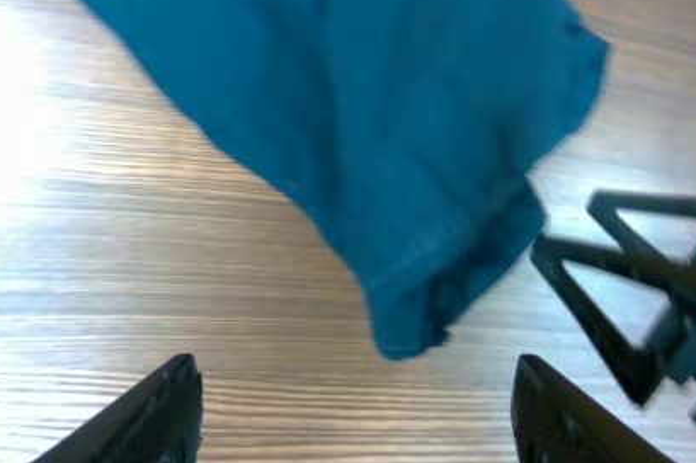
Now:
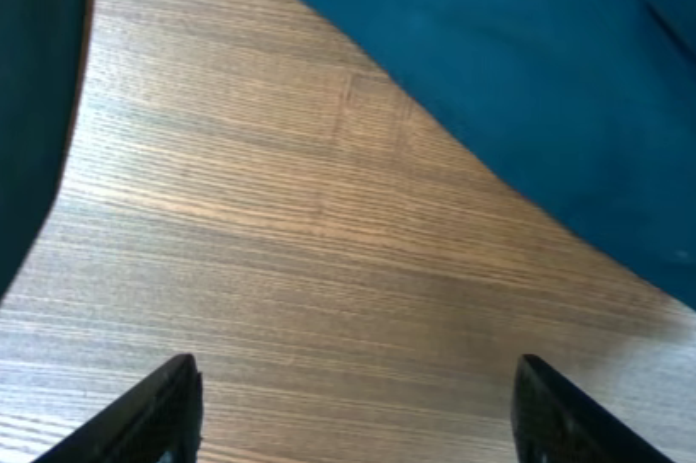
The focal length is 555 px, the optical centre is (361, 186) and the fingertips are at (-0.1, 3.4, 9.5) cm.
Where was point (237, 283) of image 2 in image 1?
[109, 226]
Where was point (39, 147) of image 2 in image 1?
out of view
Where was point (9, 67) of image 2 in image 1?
out of view
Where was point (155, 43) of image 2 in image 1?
[12, 20]
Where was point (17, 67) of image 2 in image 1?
out of view
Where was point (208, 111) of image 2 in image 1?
[66, 77]
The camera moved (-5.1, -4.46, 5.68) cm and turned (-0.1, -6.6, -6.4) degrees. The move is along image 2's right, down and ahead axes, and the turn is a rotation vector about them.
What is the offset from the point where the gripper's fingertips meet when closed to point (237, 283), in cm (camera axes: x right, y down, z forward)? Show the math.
Same point in image 1: (109, 226)
Lens distortion: small
With the camera's turn undone = (109, 226) rotated by (0.1, 6.6, 6.4) degrees = (180, 200)
Disparity in y = 200 - 283 = -83 px
Pixels from centre = 200 - 186 = 14 px
Depth = (focal length * move down - pixels from centre * move ahead) / disparity = (555 * (-4.46) - 14 * 5.68) / (-83) = (-2475.3 - 79.52) / (-83) = -2554.82 / (-83) = 30.8 cm
Right of the camera = (x - centre x) * depth / focal length = (237 - 361) * 30.8 / 555 = -6.9 cm
Down from the camera = (y - centre y) * depth / focal length = (283 - 186) * 30.8 / 555 = 5.4 cm
From the fingertips = (right, down, depth) - fingertips = (-6.9, 5.4, 30.8) - (-0.1, 3.4, 9.5) = (-6.8, 2.0, 21.3) cm
Between the fingers? no
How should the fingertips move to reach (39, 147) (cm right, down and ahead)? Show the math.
Same point in image 1: out of view, so can't triangulate
Estimated depth ~ 28.4 cm
Right of the camera = (x - centre x) * depth / focal length = (39 - 361) * 28.4 / 555 = -16.5 cm
Down from the camera = (y - centre y) * depth / focal length = (147 - 186) * 28.4 / 555 = -2.0 cm
From the fingertips = (right, down, depth) - fingertips = (-16.5, -2.0, 28.4) - (-0.1, 3.4, 9.5) = (-16.4, -5.4, 18.9) cm
Between the fingers? no
